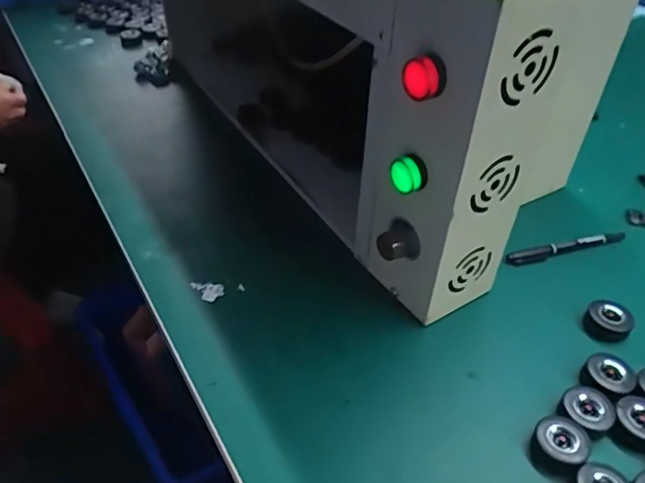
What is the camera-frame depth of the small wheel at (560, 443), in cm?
38.4
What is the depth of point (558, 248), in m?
0.546
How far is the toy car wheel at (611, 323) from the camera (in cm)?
46.9
